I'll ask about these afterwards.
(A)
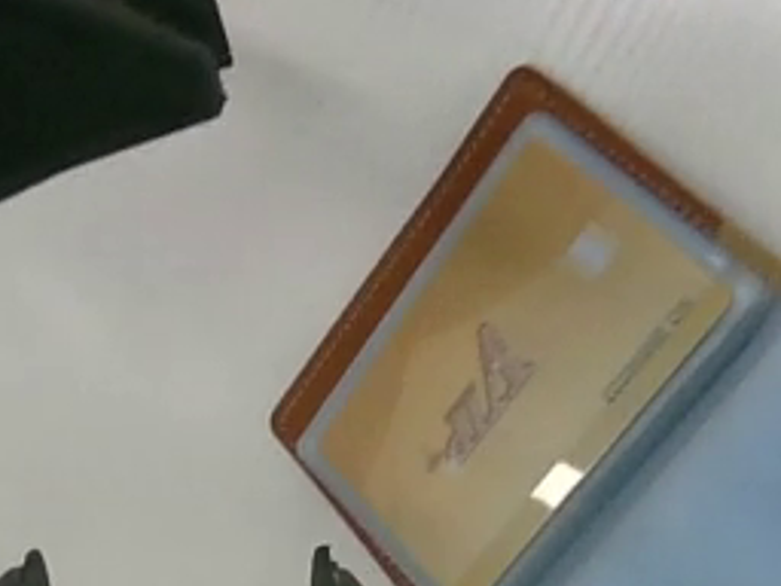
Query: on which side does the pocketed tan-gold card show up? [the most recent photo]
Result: right
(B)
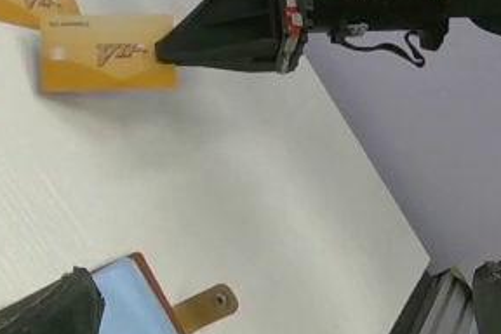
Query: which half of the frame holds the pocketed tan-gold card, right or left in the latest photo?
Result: left
